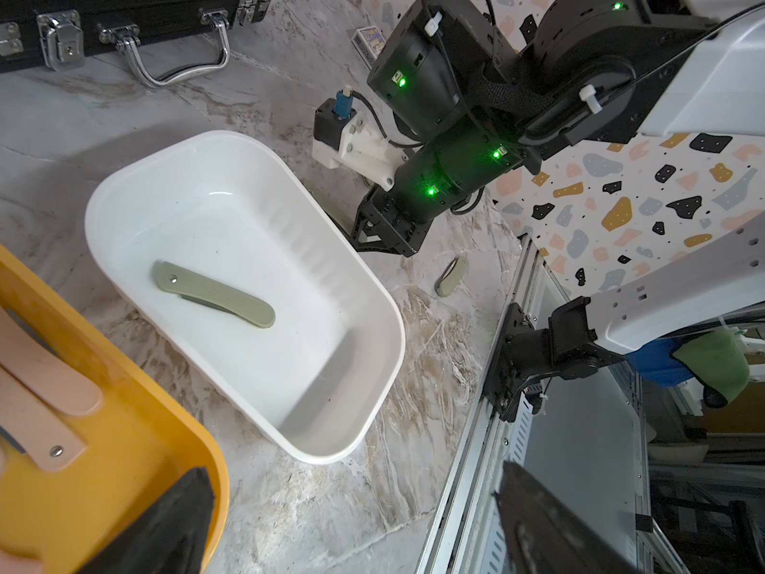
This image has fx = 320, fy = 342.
**Question:** Is the stray green knife still farther away than 30 centimetres along the line the tool tip is pointing?
(1) No (2) Yes
**Answer:** 1

**Question:** From the fingertips, how would one move along the gripper's axes to arrive at the white tub near (209, 208)?
(1) 13 centimetres to the left; 2 centimetres down; 23 centimetres forward (2) 13 centimetres to the right; 2 centimetres down; 23 centimetres forward (3) 13 centimetres to the left; 2 centimetres up; 23 centimetres forward (4) 13 centimetres to the right; 2 centimetres up; 23 centimetres forward
**Answer:** 3

**Question:** How far ahead of your fingertips is the black briefcase, counting only the way the gripper faces?
(1) 20 centimetres (2) 9 centimetres (3) 6 centimetres (4) 13 centimetres
**Answer:** 1

**Question:** Can you confirm the yellow tub near (56, 517) lies to the right of the end effector?
(1) Yes (2) No
**Answer:** 2

**Question:** In which lateral direction, left or right, does the black briefcase sit relative to the gripper?
(1) right (2) left
**Answer:** 2

**Question:** How far should you strafe to line up with the stray green knife?
(1) 12 centimetres to the left (2) 12 centimetres to the right
**Answer:** 1

